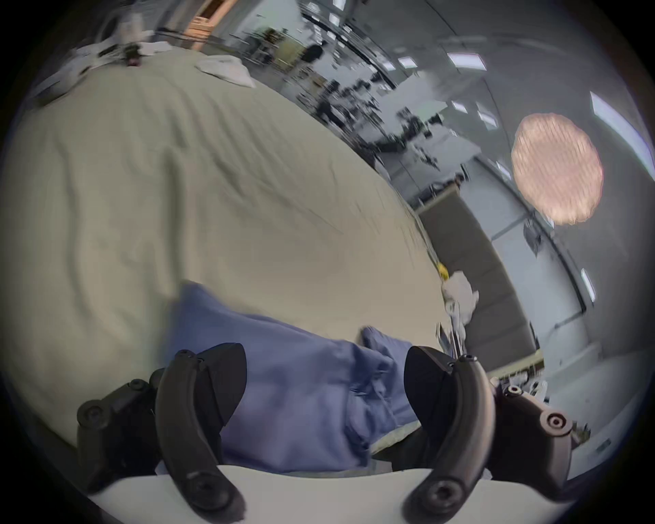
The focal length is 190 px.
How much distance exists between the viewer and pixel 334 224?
367 millimetres

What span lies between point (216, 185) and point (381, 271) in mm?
354

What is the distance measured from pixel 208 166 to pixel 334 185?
0.32 meters

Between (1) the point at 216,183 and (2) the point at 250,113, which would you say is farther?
(2) the point at 250,113

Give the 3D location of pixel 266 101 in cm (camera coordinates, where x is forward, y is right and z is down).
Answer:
(49.4, -21.1, -55.9)

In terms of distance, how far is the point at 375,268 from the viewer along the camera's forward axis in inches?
15.85

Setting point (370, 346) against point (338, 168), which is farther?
point (338, 168)

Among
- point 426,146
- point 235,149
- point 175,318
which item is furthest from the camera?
point 426,146

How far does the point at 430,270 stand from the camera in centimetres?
79.3

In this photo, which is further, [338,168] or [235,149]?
[338,168]

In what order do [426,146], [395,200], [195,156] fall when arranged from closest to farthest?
[195,156] < [395,200] < [426,146]

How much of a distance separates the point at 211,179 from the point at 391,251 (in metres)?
0.46

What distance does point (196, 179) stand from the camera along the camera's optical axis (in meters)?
0.19

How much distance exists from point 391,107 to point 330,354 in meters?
6.40

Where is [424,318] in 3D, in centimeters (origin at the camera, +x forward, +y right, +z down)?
(49.0, 27.3, 15.8)

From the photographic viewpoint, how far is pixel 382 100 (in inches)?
162.74

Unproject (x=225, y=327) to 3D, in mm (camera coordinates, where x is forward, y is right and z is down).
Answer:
(139, -84, 53)

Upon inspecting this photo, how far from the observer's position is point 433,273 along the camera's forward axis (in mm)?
806

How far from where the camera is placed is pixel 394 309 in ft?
1.24

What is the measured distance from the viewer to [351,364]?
0.20 meters

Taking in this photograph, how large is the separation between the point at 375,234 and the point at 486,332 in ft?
2.59

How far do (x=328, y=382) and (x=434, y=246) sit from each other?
1.17m

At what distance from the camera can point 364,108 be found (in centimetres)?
305.6
